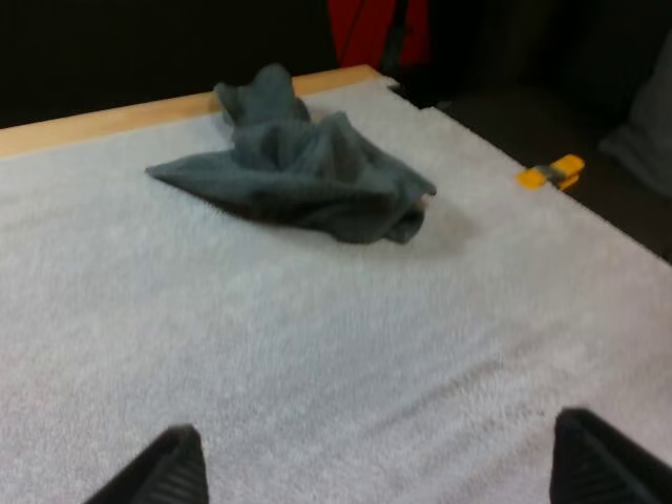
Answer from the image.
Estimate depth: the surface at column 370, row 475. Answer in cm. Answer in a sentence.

The surface at column 370, row 475 has a depth from the camera of 35.2 cm.

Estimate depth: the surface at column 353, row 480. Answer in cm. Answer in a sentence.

The surface at column 353, row 480 has a depth from the camera of 34.8 cm.

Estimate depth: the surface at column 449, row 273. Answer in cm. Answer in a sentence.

The surface at column 449, row 273 has a depth from the camera of 50.4 cm.

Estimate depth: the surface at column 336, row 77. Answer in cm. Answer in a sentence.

The surface at column 336, row 77 has a depth from the camera of 73.5 cm.

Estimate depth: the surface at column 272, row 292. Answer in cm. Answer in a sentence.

The surface at column 272, row 292 has a depth from the camera of 44.0 cm.

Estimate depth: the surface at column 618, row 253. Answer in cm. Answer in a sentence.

The surface at column 618, row 253 has a depth from the camera of 57.5 cm.

